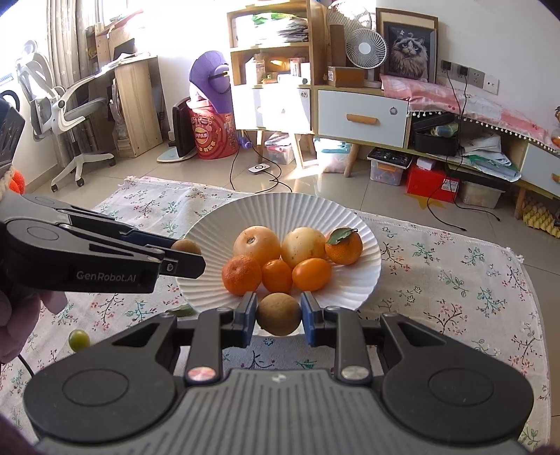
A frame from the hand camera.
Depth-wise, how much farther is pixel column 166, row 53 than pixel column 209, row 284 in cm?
105.3 centimeters

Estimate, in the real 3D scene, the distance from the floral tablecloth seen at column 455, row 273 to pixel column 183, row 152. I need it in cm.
143.5 centimeters

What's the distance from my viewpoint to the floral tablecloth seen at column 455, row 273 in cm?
26.4 centimeters

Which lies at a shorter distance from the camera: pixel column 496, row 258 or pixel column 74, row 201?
pixel column 496, row 258

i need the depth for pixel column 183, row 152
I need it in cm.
136.6 centimeters

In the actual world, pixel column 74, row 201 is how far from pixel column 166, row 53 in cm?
112.5 centimeters

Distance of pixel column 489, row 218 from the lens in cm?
84.2 centimeters

